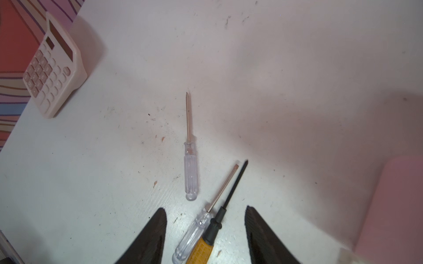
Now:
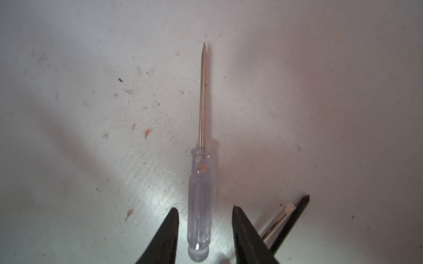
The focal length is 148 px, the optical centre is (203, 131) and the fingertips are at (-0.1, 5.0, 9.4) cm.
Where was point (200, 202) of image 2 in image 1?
[190, 169]
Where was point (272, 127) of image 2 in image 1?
[224, 127]
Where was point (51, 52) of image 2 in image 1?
[116, 106]
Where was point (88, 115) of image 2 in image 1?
[134, 133]
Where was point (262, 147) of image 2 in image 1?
[220, 138]
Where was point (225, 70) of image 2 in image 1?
[199, 102]
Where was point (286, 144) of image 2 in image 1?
[232, 135]
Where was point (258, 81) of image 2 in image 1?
[216, 106]
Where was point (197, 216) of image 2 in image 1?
[189, 176]
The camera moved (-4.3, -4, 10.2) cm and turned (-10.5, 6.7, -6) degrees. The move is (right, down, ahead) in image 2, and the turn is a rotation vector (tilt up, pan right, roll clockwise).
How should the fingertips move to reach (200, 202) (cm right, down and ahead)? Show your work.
Same point in image 1: (190, 169)
Lens distortion: small
With the camera's turn undone = (190, 169) rotated by (10.5, -6.7, 6) degrees = (170, 139)
Disparity in y = 139 - 202 = -63 px
Pixels from centre = 139 - 131 = 8 px
Depth = (focal length * move down - pixels from centre * move ahead) / disparity = (148 * (-4) - 8 * 10.2) / (-63) = (-592 - 81.6) / (-63) = -673.6 / (-63) = 10.7 cm
Right of the camera ≈ -0.2 cm
Down from the camera ≈ 4.8 cm
Offset = (right, down, depth) - fingertips = (-0.2, 4.8, 10.7) - (-0.1, 5.0, 9.4) = (-0.1, -0.2, 1.3) cm
Between the fingers? maybe
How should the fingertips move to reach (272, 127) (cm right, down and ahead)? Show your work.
Same point in image 1: (224, 127)
Lens distortion: small
With the camera's turn undone = (224, 127) rotated by (10.5, -6.7, 6) degrees = (209, 101)
Disparity in x = 209 - 272 = -63 px
Pixels from centre = 209 - 203 = 6 px
Depth = (focal length * move right - pixels from centre * move ahead) / disparity = (148 * (-4.3) - 6 * 10.2) / (-63) = (-636.4 - 61.2) / (-63) = -697.6 / (-63) = 11.1 cm
Right of the camera = (x - centre x) * depth / focal length = (272 - 203) * 11.1 / 148 = 5.2 cm
Down from the camera = (y - centre y) * depth / focal length = (127 - 131) * 11.1 / 148 = -0.3 cm
Offset = (right, down, depth) - fingertips = (5.2, -0.3, 11.1) - (-0.1, 5.0, 9.4) = (5.3, -5.3, 1.7) cm
Between the fingers? no
